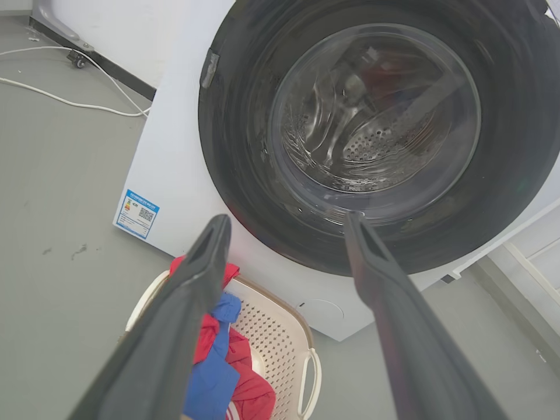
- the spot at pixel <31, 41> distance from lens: 95.3 centimeters
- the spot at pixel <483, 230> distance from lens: 41.7 centimeters
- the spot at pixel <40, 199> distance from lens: 62.3 centimeters
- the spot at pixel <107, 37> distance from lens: 98.2 centimeters
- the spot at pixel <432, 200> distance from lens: 44.7 centimeters
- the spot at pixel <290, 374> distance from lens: 52.5 centimeters
